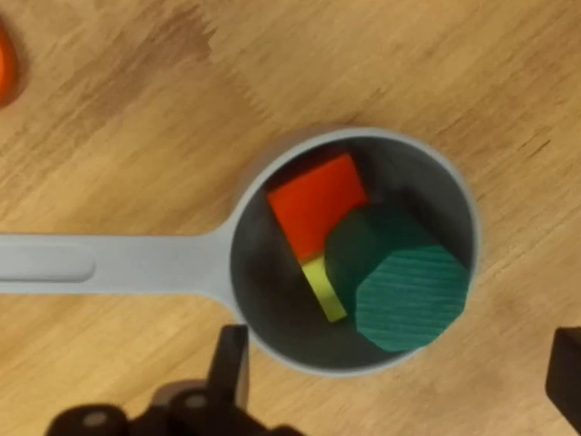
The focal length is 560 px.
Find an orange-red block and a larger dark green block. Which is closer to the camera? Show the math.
Orange-red block: pixel (317, 203), depth ~ 19.6 cm
Larger dark green block: pixel (410, 298), depth ~ 17.2 cm
Depths: 17.2 < 19.6
Answer: larger dark green block
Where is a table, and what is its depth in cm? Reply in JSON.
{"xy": [95, 134], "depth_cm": 21.0}
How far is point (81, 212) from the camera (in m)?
0.220
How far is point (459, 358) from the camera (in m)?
0.276
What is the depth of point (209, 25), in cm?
20.2
